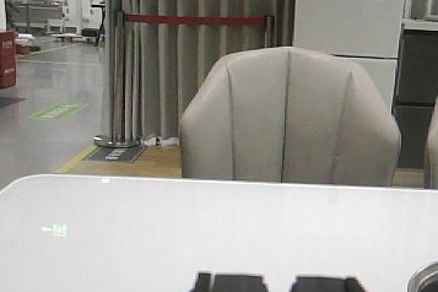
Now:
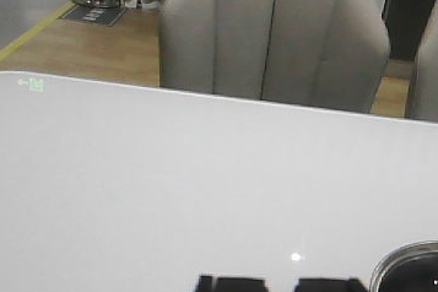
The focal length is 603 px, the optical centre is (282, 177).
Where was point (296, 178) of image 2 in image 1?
[322, 241]
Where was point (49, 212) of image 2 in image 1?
[82, 282]
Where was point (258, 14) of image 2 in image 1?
[271, 117]
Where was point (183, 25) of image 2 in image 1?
[201, 131]
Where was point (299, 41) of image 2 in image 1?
[313, 138]
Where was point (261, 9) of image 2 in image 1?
[274, 113]
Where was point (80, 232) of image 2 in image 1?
out of view
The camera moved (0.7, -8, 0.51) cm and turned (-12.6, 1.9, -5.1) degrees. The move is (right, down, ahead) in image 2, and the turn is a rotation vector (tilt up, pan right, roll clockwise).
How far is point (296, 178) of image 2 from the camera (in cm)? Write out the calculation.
Match in image 1: (322, 241)
Lens distortion: small
With the camera's turn undone = (322, 241) rotated by (12.6, -1.9, 5.1) degrees = (302, 110)
Parallax in y = 110 - 178 = -68 px
Pixels from centre = 110 - 177 = -67 px
Depth = (focal length * move down - pixels from centre * move ahead) / parallax = (603 * (-8) - (-67) * 0.51) / (-68) = (-4824 - (-34.17)) / (-68) = -4789.83 / (-68) = 70.4 cm
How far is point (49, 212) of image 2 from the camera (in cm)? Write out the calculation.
Match in image 1: (82, 282)
Lens distortion: small
With the camera's turn undone = (82, 282) rotated by (12.6, -1.9, 5.1) degrees = (59, 130)
Parallax in y = 130 - 212 = -82 px
Pixels from centre = 130 - 177 = -47 px
Depth = (focal length * move down - pixels from centre * move ahead) / parallax = (603 * (-8) - (-47) * 0.51) / (-82) = (-4824 - (-23.97)) / (-82) = -4800.03 / (-82) = 58.5 cm
